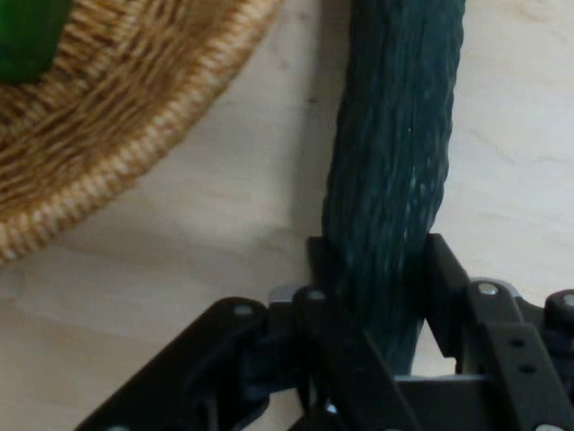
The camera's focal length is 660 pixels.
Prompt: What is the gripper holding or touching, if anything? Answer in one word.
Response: Cucumber

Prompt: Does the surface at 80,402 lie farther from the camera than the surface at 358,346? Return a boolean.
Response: true

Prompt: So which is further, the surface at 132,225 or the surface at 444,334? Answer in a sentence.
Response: The more distant is the surface at 132,225.

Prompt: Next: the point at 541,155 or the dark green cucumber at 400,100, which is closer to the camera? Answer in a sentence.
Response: It looks like the dark green cucumber is nearer.

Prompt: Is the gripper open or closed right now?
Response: It is partly open, with its fingers held apart.

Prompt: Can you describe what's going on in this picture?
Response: A black gripper has its fingers on either side of a long, dark green cucumber above a pale, wood-look surface. At the upper left is part of a brown woven basket with something bright green inside.

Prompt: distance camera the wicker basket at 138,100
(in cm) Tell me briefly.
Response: About 20.4 centimeters.

